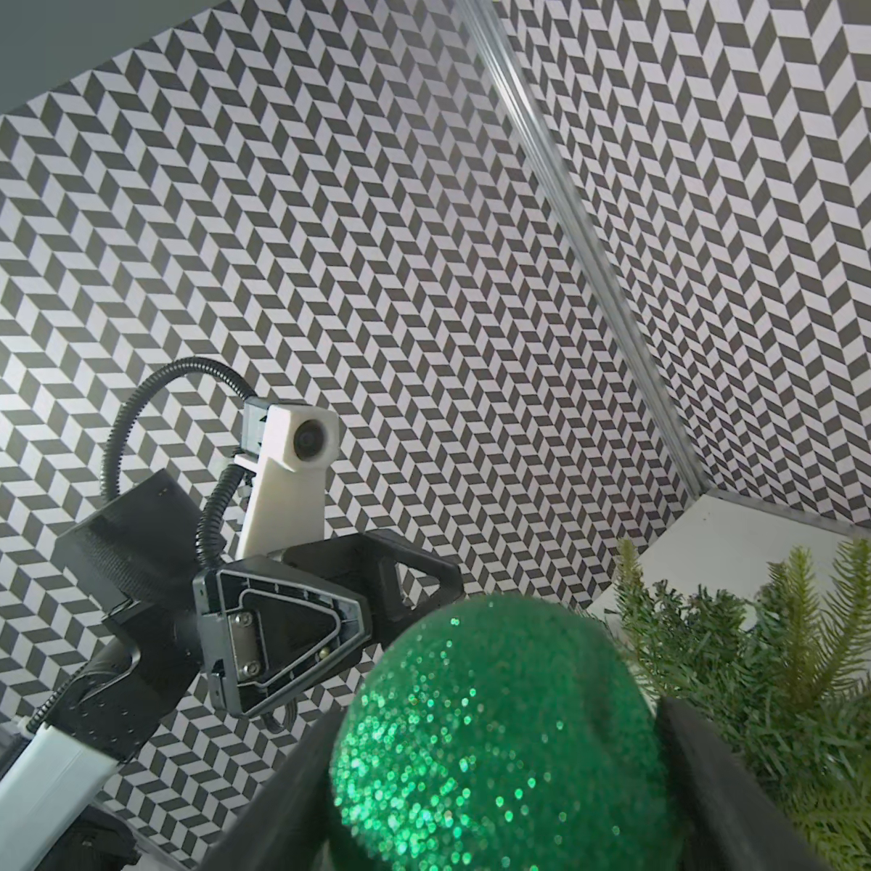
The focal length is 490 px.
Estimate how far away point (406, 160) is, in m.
0.67
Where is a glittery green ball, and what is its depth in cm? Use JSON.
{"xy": [496, 751], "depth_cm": 6.7}
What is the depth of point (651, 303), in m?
0.72
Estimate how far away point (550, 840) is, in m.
0.06
